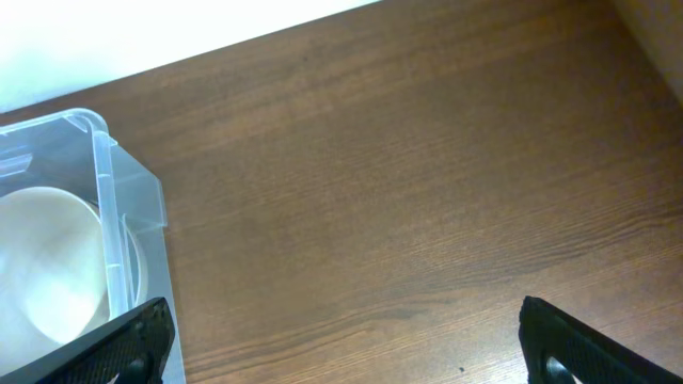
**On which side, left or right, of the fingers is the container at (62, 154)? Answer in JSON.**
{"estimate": "left"}

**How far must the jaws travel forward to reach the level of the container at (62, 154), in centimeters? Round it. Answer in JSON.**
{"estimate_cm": 25}

